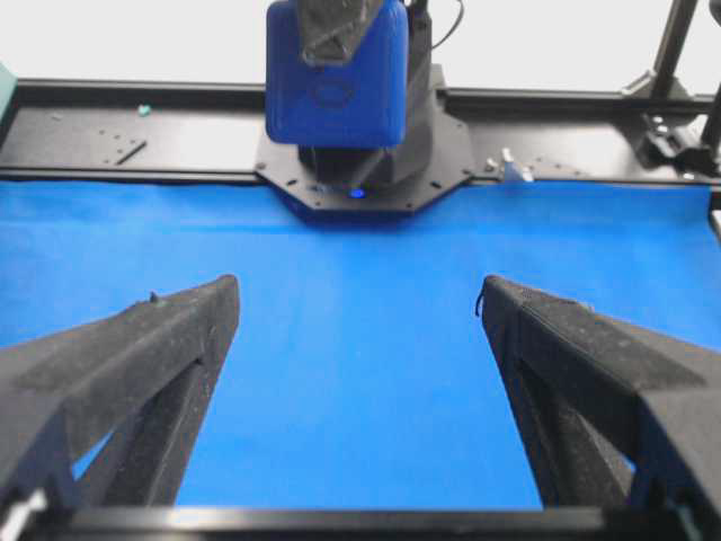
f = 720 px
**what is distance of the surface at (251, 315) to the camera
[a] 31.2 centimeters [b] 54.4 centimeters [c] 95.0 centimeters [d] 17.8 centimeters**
b

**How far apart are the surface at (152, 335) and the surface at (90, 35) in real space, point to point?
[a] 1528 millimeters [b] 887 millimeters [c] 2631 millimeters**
b

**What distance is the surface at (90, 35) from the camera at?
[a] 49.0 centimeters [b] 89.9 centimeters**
b

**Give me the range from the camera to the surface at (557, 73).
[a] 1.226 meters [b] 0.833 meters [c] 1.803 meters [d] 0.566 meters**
b

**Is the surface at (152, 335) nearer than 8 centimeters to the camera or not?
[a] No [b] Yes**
a

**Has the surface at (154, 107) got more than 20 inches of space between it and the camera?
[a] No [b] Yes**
b

